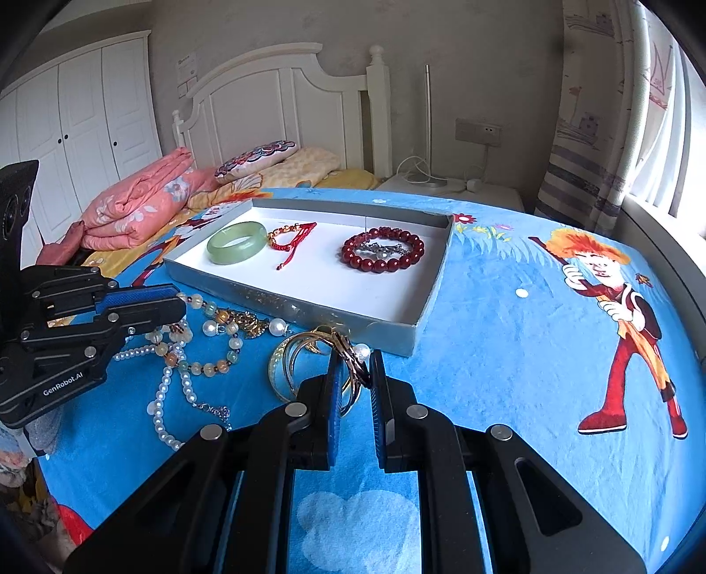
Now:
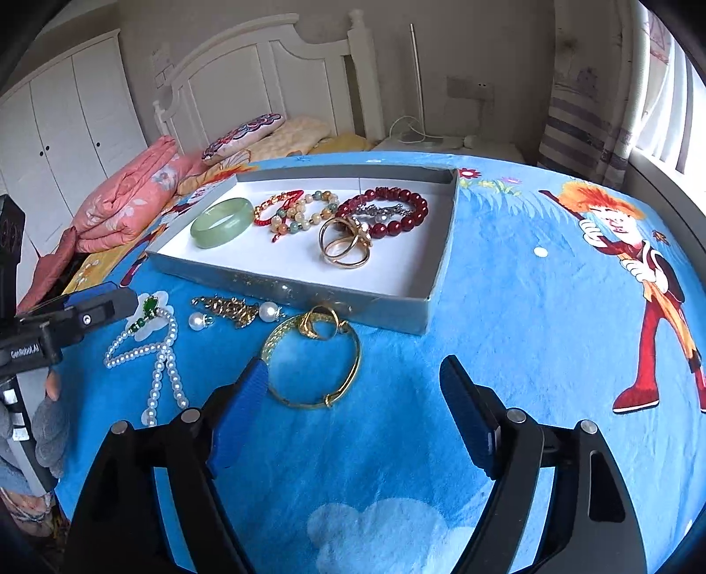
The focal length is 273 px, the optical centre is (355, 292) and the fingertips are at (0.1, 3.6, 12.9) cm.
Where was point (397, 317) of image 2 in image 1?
[389, 340]
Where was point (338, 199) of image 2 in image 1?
[345, 234]
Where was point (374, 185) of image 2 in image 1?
[378, 224]
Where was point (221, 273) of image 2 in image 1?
[236, 288]
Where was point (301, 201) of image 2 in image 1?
[312, 232]
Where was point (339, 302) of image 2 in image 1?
[340, 324]
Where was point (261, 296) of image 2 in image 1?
[271, 313]
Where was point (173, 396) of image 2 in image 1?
[182, 391]
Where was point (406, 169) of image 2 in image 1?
[408, 212]
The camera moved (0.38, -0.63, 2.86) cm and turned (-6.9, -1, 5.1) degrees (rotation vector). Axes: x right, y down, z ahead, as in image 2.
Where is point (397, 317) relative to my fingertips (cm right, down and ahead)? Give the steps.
In image 1: (389, 340)
Lens distortion: small
Without the rotation = (389, 340) rotated by (6.9, 1, -5.1) degrees = (396, 303)
Disparity in y = 303 - 317 = -14 px
Pixels from centre = 303 - 292 = 11 px
Depth = (focal length · move down - pixels from centre · move ahead) / disparity = (273 · (-0.63) - 11 · 2.86) / (-14) = (-171.99 - 31.46) / (-14) = -203.45 / (-14) = 14.5 cm
Right of the camera = (x - centre x) · depth / focal length = (397 - 355) · 14.5 / 273 = 2.2 cm
Down from the camera = (y - centre y) · depth / focal length = (317 - 292) · 14.5 / 273 = 1.3 cm
Offset = (right, down, depth) - fingertips = (2.2, 1.3, 14.5) - (0.1, 3.6, 12.9) = (2.1, -2.3, 1.6) cm
Would the fingertips close on that exact spot? no
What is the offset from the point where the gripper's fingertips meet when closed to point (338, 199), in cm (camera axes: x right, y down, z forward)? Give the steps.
In image 1: (345, 234)
Lens distortion: small
Without the rotation = (345, 234) rotated by (6.9, 1, -5.1) degrees = (343, 200)
Disparity in x = 343 - 338 = 5 px, too small to triangulate
Estimated depth ≈ 26.3 cm
Right of the camera ≈ -1.7 cm
Down from the camera ≈ -9.3 cm
Offset = (right, down, depth) - fingertips = (-1.7, -9.3, 26.3) - (0.1, 3.6, 12.9) = (-1.8, -12.9, 13.4) cm
Would the fingertips close on that exact spot? no
